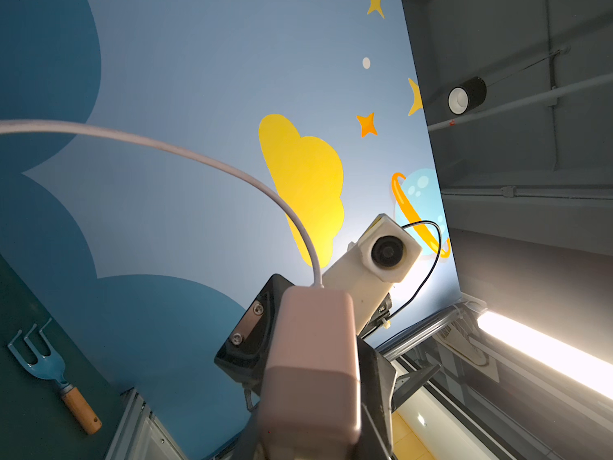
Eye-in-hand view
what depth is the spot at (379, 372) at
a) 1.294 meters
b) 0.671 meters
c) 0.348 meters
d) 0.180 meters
d
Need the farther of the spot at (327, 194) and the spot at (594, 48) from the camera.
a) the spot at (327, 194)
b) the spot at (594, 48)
b
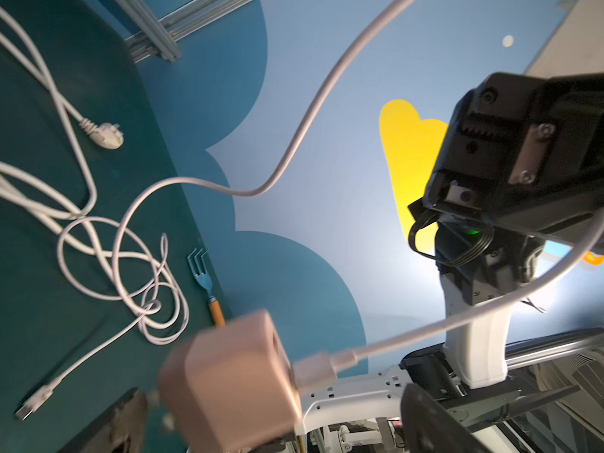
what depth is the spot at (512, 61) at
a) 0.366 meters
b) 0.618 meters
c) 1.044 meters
b
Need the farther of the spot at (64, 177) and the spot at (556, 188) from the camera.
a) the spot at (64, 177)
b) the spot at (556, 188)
a
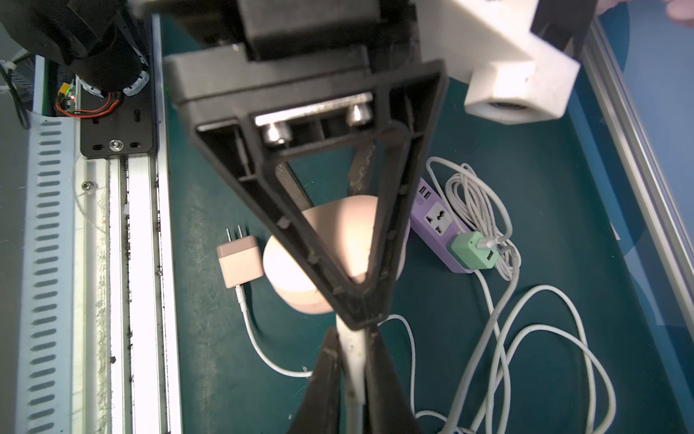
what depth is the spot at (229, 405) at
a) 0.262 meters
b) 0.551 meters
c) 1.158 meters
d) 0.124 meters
a
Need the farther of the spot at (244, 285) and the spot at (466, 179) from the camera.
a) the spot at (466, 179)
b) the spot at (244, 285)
a
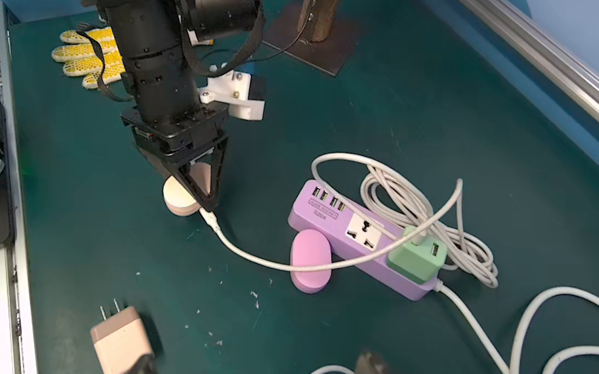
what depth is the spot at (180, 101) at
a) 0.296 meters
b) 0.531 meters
a
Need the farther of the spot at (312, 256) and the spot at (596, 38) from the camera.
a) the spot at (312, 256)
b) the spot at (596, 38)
b
